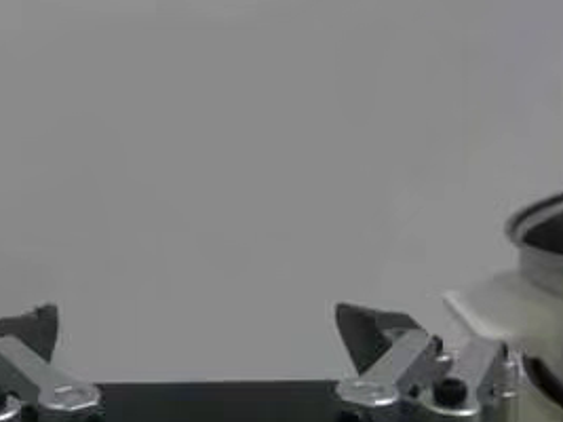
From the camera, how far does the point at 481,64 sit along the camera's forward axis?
0.66m

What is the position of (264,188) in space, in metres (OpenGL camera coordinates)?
(-0.019, 0.022, -0.676)

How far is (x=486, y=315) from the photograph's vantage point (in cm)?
34.8

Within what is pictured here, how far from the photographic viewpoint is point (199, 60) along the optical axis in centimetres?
65.9

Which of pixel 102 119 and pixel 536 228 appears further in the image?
pixel 102 119

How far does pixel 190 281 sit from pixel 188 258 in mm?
23

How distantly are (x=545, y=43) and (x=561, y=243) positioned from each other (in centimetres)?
28.8

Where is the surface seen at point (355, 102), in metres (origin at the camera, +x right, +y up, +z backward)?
(0.066, 0.103, -0.667)

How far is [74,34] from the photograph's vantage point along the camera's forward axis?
25.74 inches

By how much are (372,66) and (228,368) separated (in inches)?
12.67

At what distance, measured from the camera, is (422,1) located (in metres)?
0.66

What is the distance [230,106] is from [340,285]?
20.1 cm

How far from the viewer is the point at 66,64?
657 millimetres

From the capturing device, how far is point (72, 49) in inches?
25.81

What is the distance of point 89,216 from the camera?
676 millimetres

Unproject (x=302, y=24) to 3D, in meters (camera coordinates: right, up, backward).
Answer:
(0.018, 0.177, -0.657)

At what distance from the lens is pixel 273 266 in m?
0.69

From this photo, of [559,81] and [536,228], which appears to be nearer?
[536,228]

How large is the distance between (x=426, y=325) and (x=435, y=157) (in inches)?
6.28

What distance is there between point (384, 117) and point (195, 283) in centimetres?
24.2
